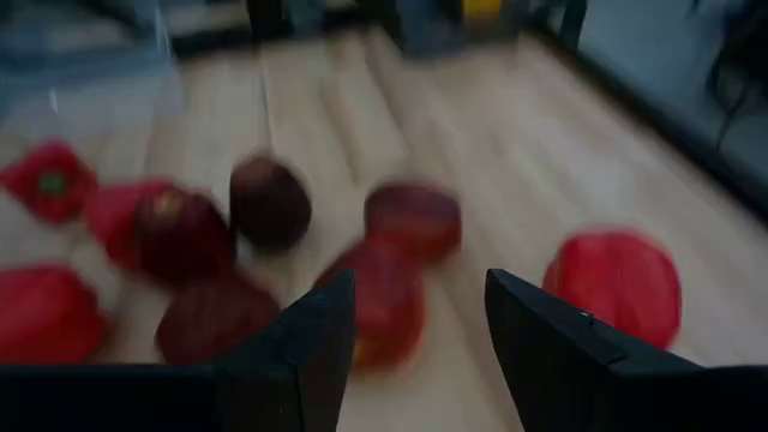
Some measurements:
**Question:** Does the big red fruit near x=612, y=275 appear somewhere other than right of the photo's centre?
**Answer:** no

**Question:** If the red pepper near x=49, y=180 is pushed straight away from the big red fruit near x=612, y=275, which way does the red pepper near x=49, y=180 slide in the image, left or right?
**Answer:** left

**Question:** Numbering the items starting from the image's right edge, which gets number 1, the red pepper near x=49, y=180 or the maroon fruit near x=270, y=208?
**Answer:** the maroon fruit

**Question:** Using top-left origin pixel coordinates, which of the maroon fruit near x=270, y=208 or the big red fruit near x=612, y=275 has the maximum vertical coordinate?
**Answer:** the big red fruit

